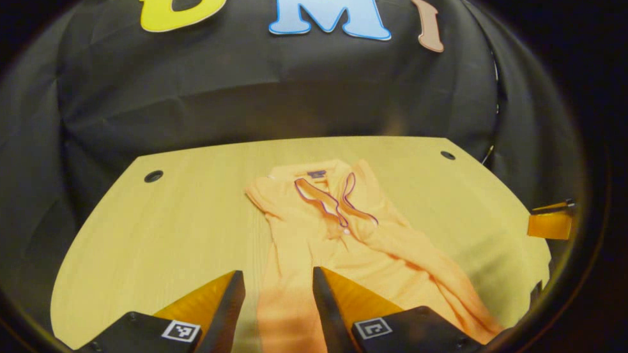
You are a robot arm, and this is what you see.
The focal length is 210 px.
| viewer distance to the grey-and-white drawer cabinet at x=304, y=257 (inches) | Grey-and-white drawer cabinet not found. |
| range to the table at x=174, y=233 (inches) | 11 |
